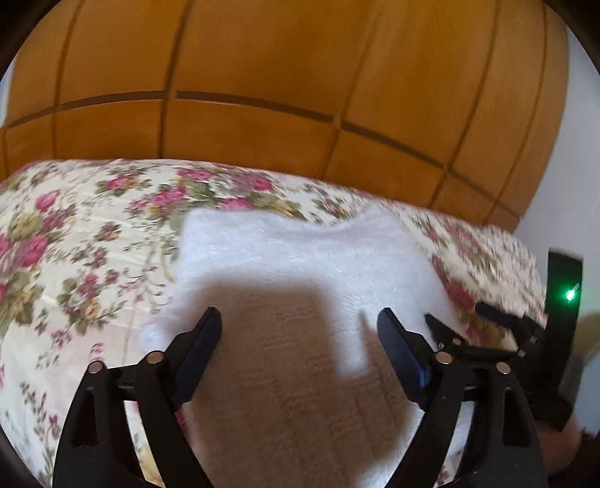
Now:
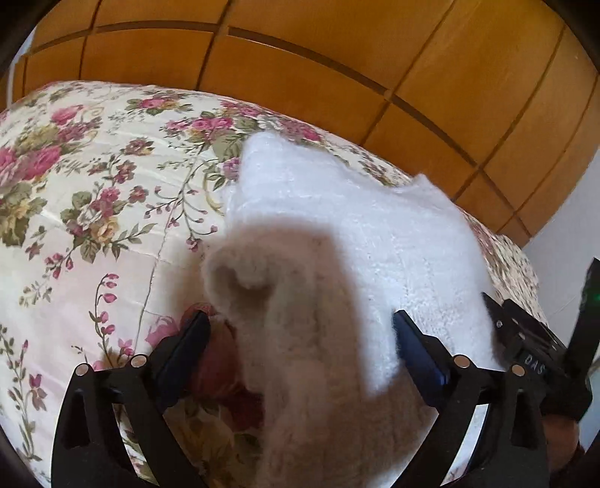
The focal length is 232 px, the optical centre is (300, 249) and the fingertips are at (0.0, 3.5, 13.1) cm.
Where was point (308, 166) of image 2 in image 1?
[231, 233]
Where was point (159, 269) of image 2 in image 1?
[131, 336]
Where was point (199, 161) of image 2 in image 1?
[158, 238]
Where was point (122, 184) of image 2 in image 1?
[99, 269]
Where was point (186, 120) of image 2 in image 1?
[146, 197]
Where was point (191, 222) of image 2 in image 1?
[152, 296]
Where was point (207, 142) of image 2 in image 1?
[164, 217]
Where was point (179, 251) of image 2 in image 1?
[145, 321]
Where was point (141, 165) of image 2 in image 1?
[111, 250]
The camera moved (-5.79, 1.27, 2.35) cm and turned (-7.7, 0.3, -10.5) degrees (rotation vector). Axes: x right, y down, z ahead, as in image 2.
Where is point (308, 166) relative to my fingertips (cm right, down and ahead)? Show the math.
In image 1: (231, 233)
Lens distortion: small
Corrected for the turn = (231, 233) rotated by (7.7, -0.3, 10.5) degrees = (235, 188)
Parallax in x = 235 - 308 = -73 px
Pixels from centre = 235 - 300 = -65 px
Depth = (focal length · move right - pixels from centre · move ahead) / parallax = (232 · (-5.79) - (-65) · 2.35) / (-73) = (-1343.28 - (-152.75)) / (-73) = -1190.53 / (-73) = 16.3 cm
Right of the camera ≈ 0.6 cm
Down from the camera ≈ -6.1 cm
Offset = (right, down, depth) - fingertips = (0.6, -6.1, 16.3) - (0.0, 3.5, 13.1) = (0.6, -9.6, 3.2) cm
Between the fingers? no
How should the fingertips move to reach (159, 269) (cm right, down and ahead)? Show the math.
In image 1: (131, 336)
Lens distortion: too large to triangulate
Estimated depth ≈ 11.8 cm
Right of the camera ≈ -8.3 cm
Down from the camera ≈ 1.2 cm
Offset = (right, down, depth) - fingertips = (-8.3, 1.2, 11.8) - (0.0, 3.5, 13.1) = (-8.3, -2.3, -1.3) cm
Between the fingers? no
